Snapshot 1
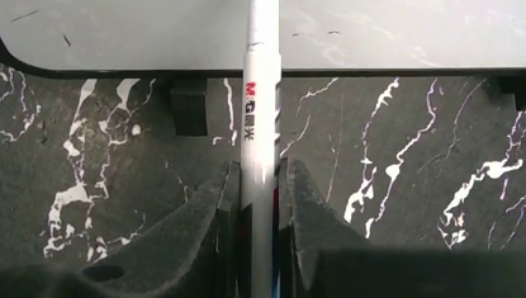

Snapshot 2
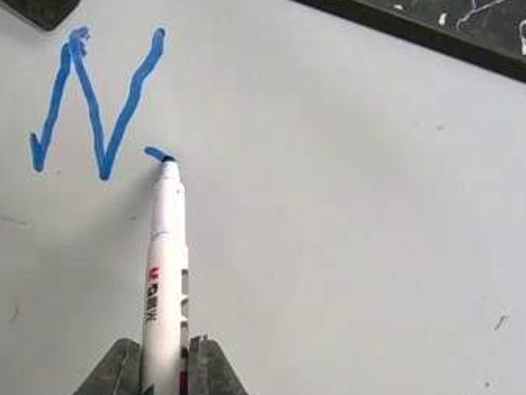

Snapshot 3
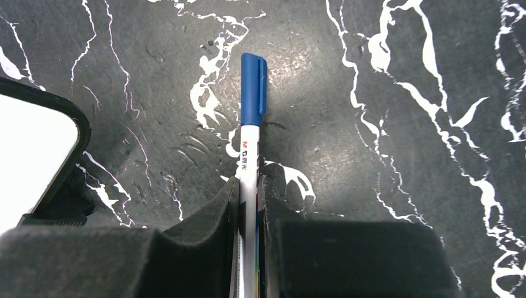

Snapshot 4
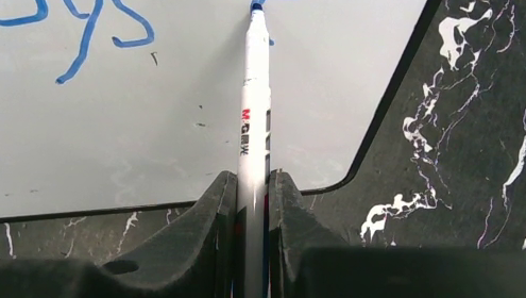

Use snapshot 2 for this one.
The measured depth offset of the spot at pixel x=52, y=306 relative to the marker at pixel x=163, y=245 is 5.5 cm.
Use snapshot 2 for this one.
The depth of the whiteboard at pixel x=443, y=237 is 21.5 cm.
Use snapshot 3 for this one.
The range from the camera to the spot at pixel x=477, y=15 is 14.7 cm.
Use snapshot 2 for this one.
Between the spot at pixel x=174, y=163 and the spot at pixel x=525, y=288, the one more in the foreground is the spot at pixel x=174, y=163.
